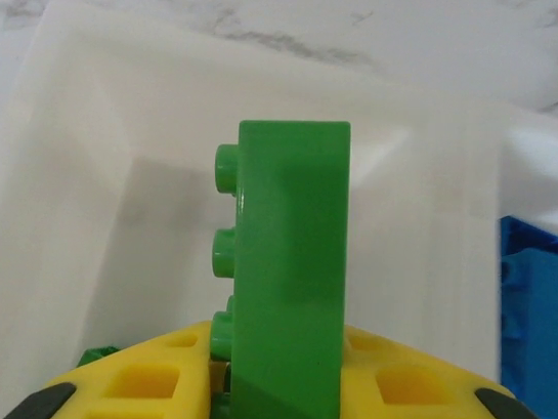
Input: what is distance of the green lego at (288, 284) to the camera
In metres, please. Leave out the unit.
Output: 0.067
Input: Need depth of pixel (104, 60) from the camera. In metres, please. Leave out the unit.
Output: 0.108
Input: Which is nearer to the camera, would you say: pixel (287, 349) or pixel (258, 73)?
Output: pixel (287, 349)
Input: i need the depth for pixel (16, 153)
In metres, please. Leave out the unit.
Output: 0.096
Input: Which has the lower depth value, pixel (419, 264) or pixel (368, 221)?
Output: pixel (419, 264)
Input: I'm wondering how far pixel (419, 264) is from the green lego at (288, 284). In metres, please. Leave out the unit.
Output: 0.057
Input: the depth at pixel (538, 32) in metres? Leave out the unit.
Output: 0.241
